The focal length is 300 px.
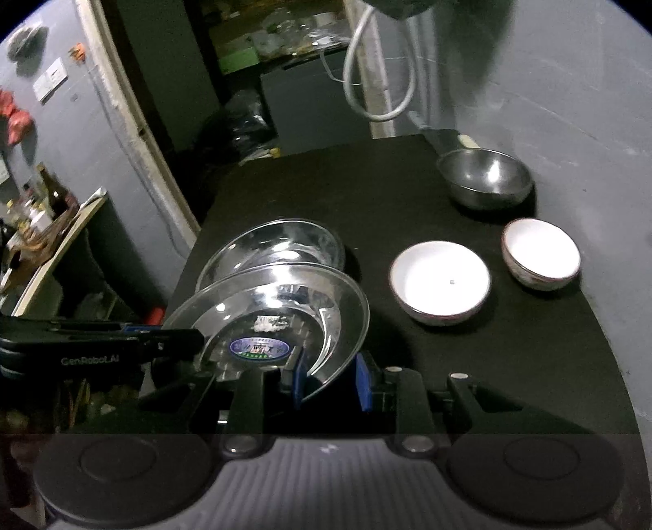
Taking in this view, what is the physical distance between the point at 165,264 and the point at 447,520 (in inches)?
49.64

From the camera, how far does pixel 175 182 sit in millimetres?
895

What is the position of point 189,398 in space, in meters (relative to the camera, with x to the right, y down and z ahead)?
(-0.039, 0.031, 0.073)

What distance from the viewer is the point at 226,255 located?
34.4 cm

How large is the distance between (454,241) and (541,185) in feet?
0.450

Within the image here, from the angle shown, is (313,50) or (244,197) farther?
(313,50)

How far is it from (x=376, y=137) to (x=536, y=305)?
2.360 ft

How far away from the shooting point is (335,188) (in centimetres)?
44.4

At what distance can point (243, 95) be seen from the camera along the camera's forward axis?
1.514 meters

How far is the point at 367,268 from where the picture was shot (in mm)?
318

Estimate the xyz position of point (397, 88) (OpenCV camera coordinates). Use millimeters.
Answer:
(172, -508, 653)

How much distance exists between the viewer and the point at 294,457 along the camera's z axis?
0.167ft

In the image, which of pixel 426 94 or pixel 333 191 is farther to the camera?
pixel 426 94

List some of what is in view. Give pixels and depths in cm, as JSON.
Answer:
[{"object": "steel bowl", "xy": [485, 182], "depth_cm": 34.5}]

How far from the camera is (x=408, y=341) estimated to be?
0.251m

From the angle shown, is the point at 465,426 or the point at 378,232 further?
the point at 378,232

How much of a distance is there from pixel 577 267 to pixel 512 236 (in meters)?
0.074

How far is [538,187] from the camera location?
0.961 feet
